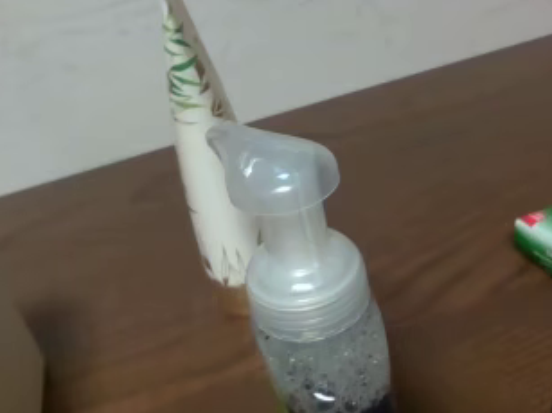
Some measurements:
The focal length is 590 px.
| 3D dist point x=331, y=261 to point x=527, y=97 | 17.7 inches |
| 3D dist point x=344, y=372 to point x=146, y=157 | 18.3 inches |
| 3D dist point x=373, y=268 to point x=398, y=318 | 2.0 inches |
| point x=533, y=268 compared to point x=331, y=261, nearer | point x=331, y=261 |
| point x=344, y=372 camera depth | 7.5 inches |
| farther one between point x=373, y=268 and point x=146, y=157 | point x=146, y=157 |
| depth of point x=398, y=318 | 13.6 inches |
